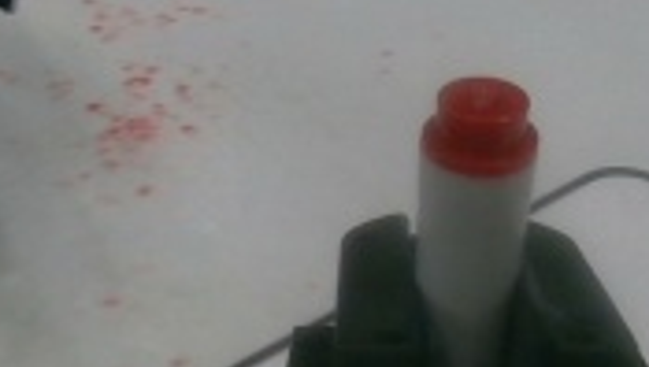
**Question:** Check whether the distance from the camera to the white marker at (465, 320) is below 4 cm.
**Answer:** No

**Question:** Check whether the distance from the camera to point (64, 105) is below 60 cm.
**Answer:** Yes

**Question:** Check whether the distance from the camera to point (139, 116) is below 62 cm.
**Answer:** Yes

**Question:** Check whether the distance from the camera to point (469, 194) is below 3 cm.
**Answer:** No

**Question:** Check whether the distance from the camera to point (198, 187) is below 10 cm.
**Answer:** No

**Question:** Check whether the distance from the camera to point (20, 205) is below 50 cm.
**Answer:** Yes

